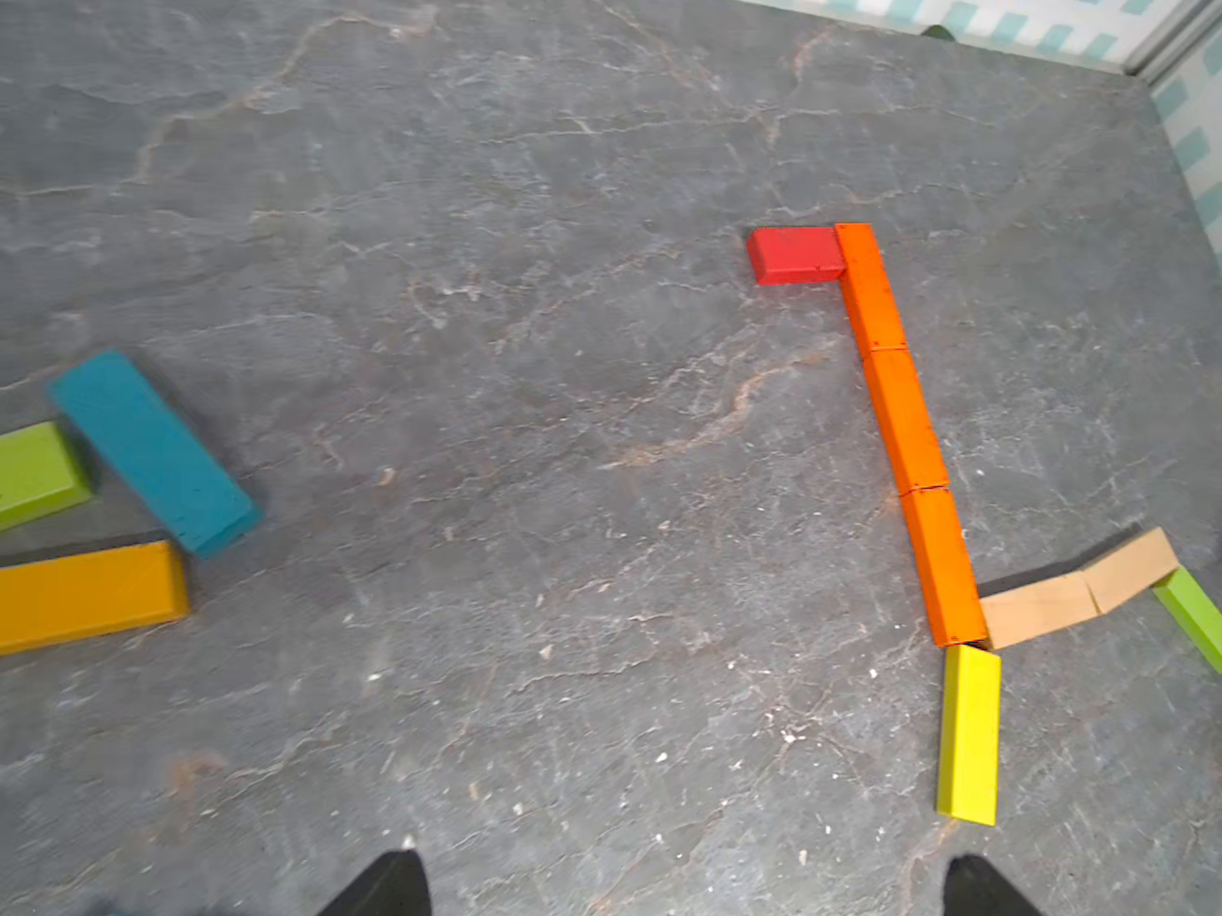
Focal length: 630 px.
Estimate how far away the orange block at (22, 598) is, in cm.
23.0
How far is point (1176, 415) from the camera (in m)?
0.501
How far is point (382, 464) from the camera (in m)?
0.304
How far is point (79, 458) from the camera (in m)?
0.268
